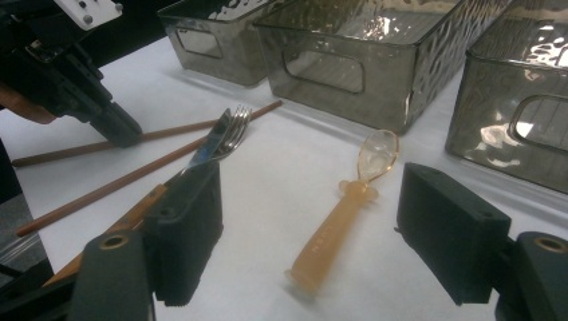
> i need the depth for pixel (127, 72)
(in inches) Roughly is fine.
I'd say 17 inches.
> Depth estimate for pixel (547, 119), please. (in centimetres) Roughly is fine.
Maybe 15 centimetres.
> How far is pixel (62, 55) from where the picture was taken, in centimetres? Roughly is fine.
I'd say 25 centimetres.
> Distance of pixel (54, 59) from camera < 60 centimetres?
yes
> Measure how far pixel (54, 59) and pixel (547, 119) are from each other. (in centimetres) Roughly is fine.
Roughly 35 centimetres.
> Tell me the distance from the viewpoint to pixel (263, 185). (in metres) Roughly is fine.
Its depth is about 0.23 metres.
